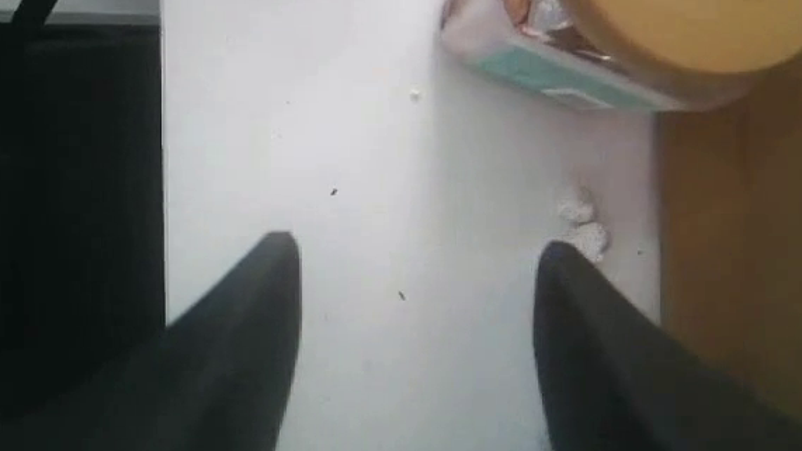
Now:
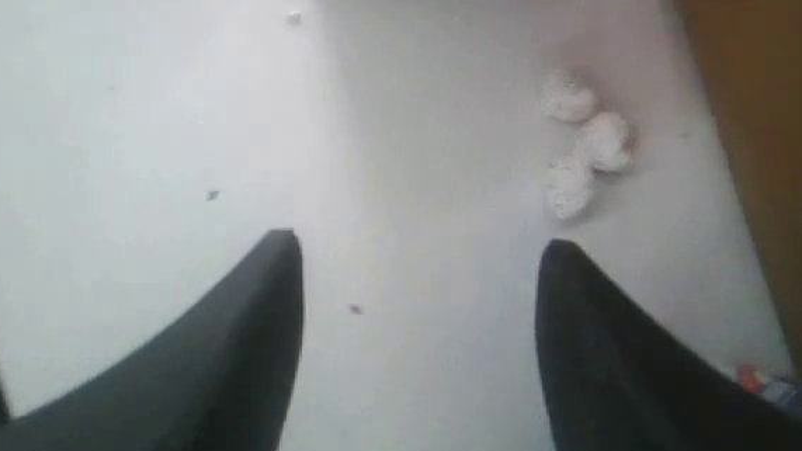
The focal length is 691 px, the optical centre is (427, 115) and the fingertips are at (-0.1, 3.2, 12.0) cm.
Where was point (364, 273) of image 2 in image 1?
[414, 272]
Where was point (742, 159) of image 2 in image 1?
[671, 279]
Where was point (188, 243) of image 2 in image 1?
[309, 218]
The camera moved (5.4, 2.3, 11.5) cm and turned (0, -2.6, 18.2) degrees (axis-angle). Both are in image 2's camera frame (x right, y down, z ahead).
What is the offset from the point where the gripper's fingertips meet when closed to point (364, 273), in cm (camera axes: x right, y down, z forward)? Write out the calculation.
Match in image 1: (414, 272)
Lens distortion: small
Corrected for the turn = (414, 272) rotated by (0, 2.6, -18.2) degrees = (495, 264)
Shift in x = 495 - 364 = 131 px
Pixels from centre = 495 - 427 = 68 px
Depth = (focal length × move right - pixels from centre × move ahead) / shift = (691 × 5.4 - 68 × 11.5) / 131 = (3731.4 - 782) / 131 = 2949.4 / 131 = 22.5 cm
Right of the camera = (x - centre x) × depth / focal length = (364 - 427) × 22.5 / 691 = -2.1 cm
Down from the camera = (y - centre y) × depth / focal length = (273 - 115) × 22.5 / 691 = 5.1 cm
Offset = (right, down, depth) - fingertips = (-2.1, 5.1, 22.5) - (-0.1, 3.2, 12.0) = (-2.0, 1.9, 10.5) cm
Between the fingers? no
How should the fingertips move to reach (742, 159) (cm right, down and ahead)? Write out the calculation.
Match in image 1: (671, 279)
Lens distortion: small
Corrected for the turn = (671, 279) rotated by (0, 2.6, -18.2) degrees = (746, 191)
Shift in y = 191 - 159 = 32 px
Pixels from centre = 191 - 115 = 76 px
Depth = (focal length × move down - pixels from centre × move ahead) / shift = (691 × 2.3 - 76 × 11.5) / 32 = (1589.3 - 874) / 32 = 715.3 / 32 = 22.4 cm
Right of the camera = (x - centre x) × depth / focal length = (742 - 427) × 22.4 / 691 = 10.2 cm
Down from the camera = (y - centre y) × depth / focal length = (159 - 115) × 22.4 / 691 = 1.4 cm
Offset = (right, down, depth) - fingertips = (10.2, 1.4, 22.4) - (-0.1, 3.2, 12.0) = (10.3, -1.8, 10.4) cm
Between the fingers? no
